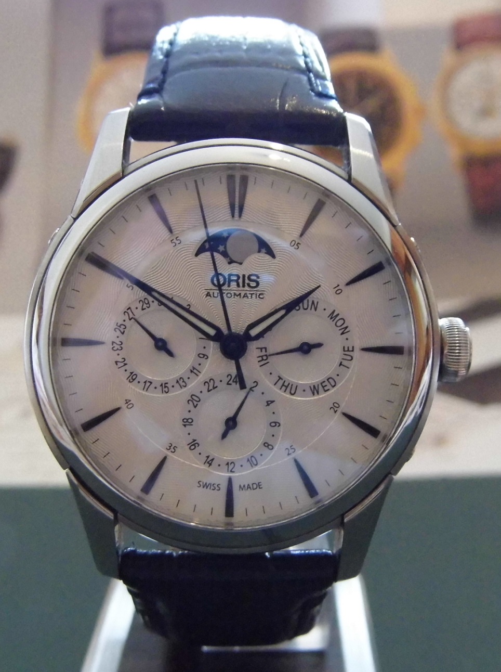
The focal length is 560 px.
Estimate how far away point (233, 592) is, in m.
0.070
